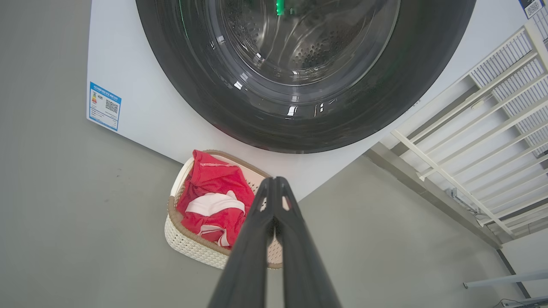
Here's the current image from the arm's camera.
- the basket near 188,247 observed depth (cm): 40.7
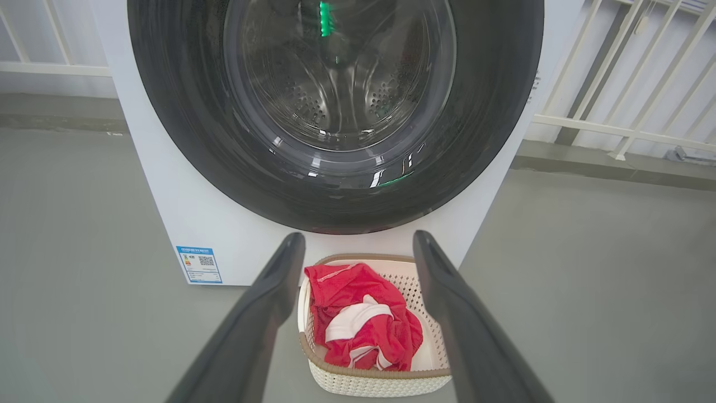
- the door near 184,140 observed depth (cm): 37.4
